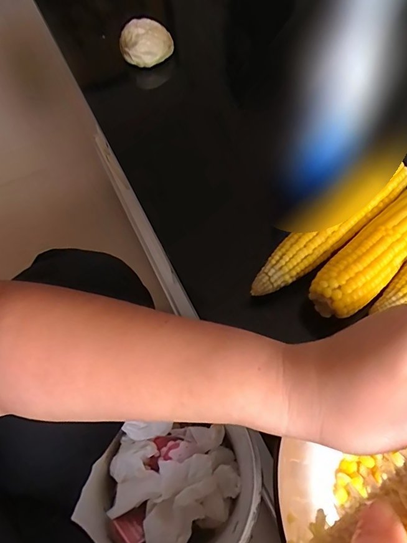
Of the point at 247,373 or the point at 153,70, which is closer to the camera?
the point at 247,373

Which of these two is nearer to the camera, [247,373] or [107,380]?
[247,373]

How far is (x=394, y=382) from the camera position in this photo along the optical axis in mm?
144

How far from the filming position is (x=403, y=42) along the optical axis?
1.39 meters

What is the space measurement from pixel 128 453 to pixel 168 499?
9.5 cm

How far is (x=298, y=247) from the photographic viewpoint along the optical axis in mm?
321

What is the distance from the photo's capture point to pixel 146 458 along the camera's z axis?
1.998 feet

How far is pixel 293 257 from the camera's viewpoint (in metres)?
0.32

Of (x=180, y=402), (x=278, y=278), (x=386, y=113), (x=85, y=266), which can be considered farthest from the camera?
(x=386, y=113)

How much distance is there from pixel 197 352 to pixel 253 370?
0.101 feet

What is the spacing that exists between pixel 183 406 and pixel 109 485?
0.55m

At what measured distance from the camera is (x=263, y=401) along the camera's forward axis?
0.17 m

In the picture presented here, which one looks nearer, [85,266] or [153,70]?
[85,266]

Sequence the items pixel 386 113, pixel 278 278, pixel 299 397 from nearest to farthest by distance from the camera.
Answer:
pixel 299 397 < pixel 278 278 < pixel 386 113

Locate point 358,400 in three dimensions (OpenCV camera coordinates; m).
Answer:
(0.064, 0.053, 0.149)

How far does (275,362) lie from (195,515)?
0.51m

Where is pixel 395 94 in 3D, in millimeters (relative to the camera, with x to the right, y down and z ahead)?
(813, -750, 1530)

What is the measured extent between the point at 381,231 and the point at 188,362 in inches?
8.76

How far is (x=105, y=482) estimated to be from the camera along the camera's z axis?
61.2cm

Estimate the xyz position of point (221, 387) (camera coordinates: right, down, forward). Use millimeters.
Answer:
(9, 57, 178)

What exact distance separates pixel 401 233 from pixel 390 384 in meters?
0.21

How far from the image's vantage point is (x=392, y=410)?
14.5cm

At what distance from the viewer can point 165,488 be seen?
1.844 ft
